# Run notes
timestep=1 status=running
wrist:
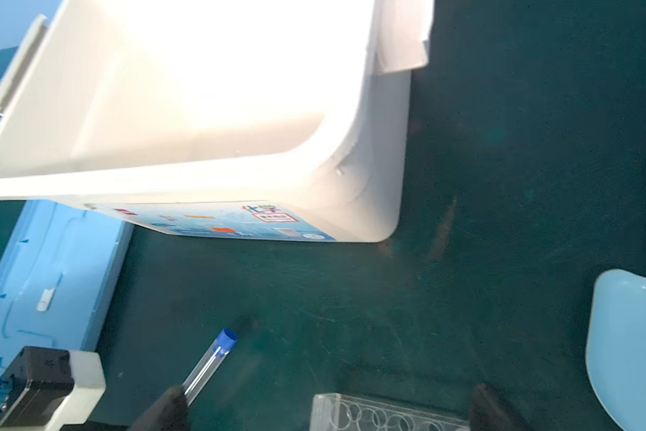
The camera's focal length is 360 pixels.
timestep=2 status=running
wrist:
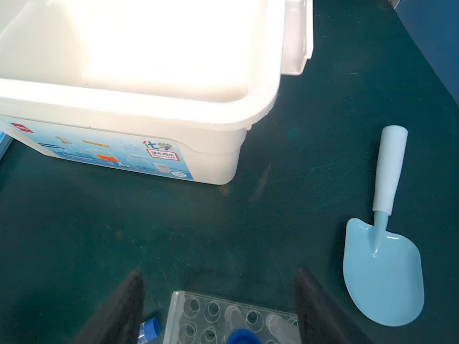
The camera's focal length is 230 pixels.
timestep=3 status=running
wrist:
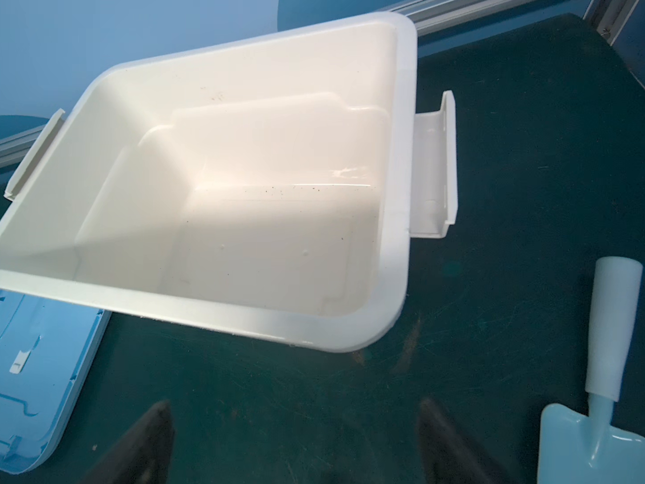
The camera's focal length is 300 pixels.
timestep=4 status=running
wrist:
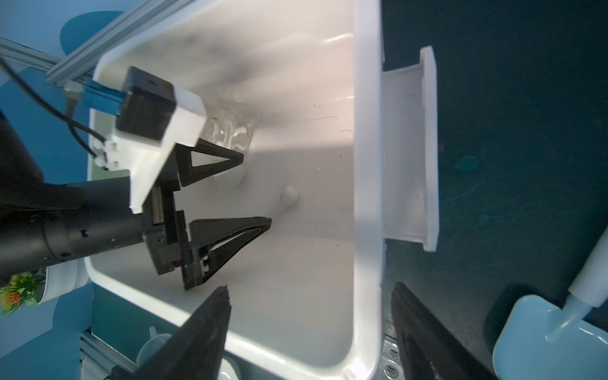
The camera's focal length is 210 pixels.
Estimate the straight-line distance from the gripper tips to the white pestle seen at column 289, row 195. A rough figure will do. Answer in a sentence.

Measured at the fingertips, my distance to the white pestle seen at column 289, row 195 is 23cm.

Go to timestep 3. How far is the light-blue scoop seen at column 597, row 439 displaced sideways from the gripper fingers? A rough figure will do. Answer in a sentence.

The sideways correction needed to align the end effector with the light-blue scoop seen at column 597, row 439 is 22cm to the right.

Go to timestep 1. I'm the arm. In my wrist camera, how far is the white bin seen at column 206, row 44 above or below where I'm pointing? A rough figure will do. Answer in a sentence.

The up/down offset of the white bin seen at column 206, row 44 from the tool axis, in the gripper's frame, is 5cm up.

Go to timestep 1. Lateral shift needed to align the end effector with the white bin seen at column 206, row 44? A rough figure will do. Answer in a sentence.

The left/right gap between the gripper fingers and the white bin seen at column 206, row 44 measures 12cm to the left.

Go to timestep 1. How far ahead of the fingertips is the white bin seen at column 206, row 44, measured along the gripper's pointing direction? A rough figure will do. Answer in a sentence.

Along the gripper's pointing direction, the white bin seen at column 206, row 44 lies ahead of the fingertips by 37cm.

